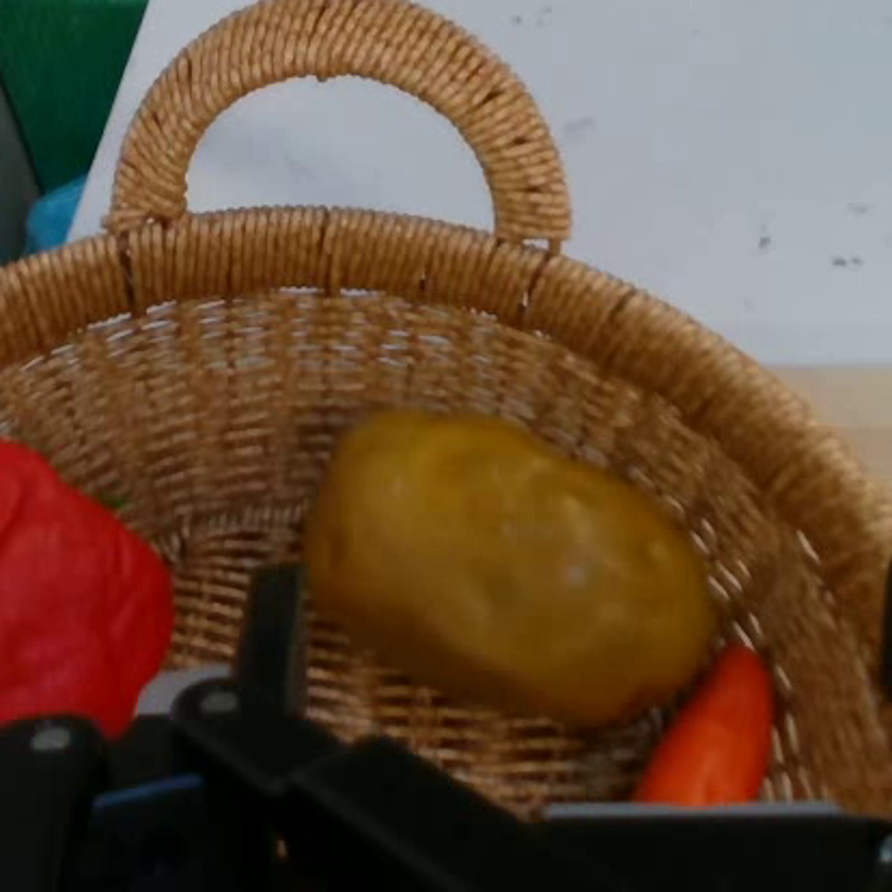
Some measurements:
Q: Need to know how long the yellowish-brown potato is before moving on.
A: I'd say 8.9 cm.
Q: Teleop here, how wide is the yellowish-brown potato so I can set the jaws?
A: 5.9 cm wide.
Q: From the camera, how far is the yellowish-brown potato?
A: Somewhere near 27.1 cm.
